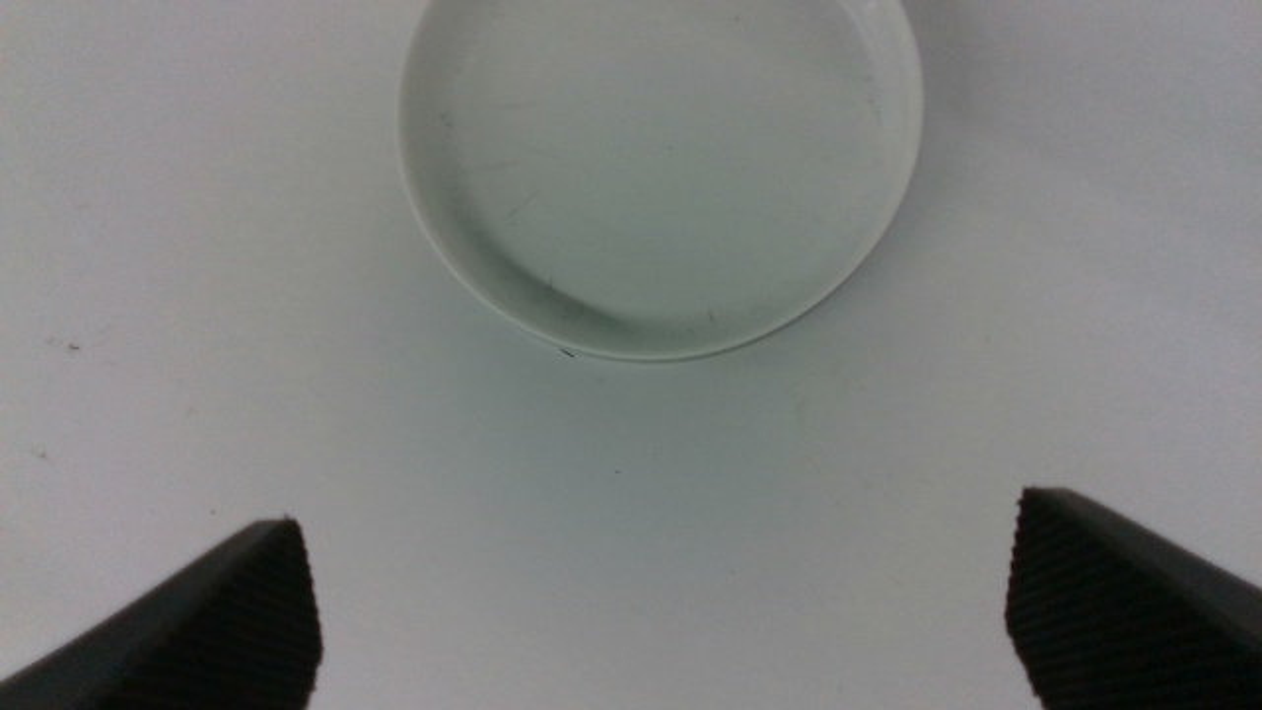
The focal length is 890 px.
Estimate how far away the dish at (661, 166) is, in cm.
31.7
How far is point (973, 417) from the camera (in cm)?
30.4
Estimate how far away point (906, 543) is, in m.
0.30
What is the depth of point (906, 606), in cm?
29.3
